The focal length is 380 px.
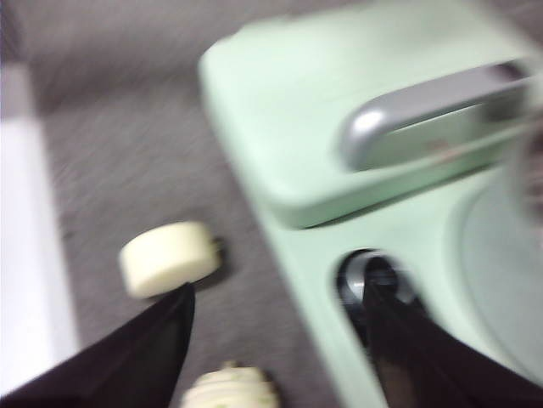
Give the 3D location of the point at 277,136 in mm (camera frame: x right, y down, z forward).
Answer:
(0, -43, 250)

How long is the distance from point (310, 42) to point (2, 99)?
1.020 feet

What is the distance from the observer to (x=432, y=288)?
0.233 metres

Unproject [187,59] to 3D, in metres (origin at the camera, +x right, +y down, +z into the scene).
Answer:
(-0.098, -0.154, 0.415)

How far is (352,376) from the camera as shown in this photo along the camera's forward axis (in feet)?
0.678

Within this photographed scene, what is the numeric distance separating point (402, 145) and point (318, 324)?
0.395 ft

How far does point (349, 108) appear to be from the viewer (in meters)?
0.261

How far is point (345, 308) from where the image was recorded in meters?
0.225

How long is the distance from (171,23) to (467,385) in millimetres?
475

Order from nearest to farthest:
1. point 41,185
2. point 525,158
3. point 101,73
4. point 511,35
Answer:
point 525,158 → point 511,35 → point 41,185 → point 101,73

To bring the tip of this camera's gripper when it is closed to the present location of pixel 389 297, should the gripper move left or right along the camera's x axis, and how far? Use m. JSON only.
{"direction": "right", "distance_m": 0.031}

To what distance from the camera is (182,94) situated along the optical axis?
0.388 metres

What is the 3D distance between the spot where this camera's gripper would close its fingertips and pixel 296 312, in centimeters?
16.4

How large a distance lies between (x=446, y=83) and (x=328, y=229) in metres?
0.111

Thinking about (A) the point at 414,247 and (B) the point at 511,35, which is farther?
(B) the point at 511,35

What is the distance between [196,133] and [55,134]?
0.130 metres

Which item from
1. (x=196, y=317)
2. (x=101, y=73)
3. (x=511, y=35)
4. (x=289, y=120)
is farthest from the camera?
(x=101, y=73)

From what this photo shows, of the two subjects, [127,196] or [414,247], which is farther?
[127,196]

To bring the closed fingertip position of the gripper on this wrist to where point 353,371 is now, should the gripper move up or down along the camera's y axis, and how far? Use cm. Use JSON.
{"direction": "down", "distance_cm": 6.1}

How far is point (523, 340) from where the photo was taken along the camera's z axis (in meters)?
0.195

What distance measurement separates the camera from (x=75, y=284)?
287mm

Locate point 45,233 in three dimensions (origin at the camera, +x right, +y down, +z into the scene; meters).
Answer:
(-0.186, 0.024, 0.307)

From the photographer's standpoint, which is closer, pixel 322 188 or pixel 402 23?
pixel 322 188

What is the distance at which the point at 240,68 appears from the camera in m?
0.282

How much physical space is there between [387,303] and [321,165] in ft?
0.471

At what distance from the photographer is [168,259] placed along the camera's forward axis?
0.258 metres

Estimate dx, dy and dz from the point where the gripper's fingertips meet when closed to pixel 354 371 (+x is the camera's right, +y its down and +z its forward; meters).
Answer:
(0.040, 0.061, 0.085)
